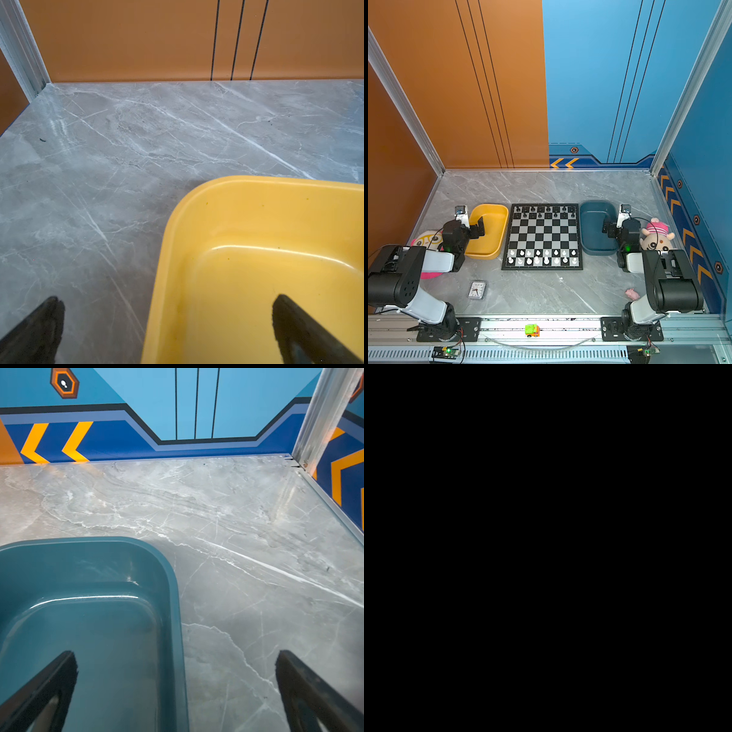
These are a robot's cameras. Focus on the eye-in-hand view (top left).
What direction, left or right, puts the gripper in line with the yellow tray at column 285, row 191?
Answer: Right.
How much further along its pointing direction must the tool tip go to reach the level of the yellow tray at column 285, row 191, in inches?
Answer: ~2.4 inches.
